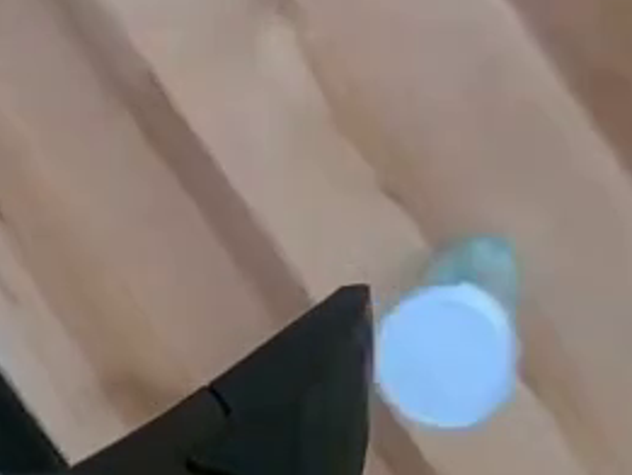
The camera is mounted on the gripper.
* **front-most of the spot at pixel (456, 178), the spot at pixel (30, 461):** spot at pixel (456, 178)
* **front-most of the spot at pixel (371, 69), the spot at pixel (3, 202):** spot at pixel (371, 69)
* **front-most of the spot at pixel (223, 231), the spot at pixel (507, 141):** spot at pixel (507, 141)
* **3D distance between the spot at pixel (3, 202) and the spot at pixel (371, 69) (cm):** 11.6
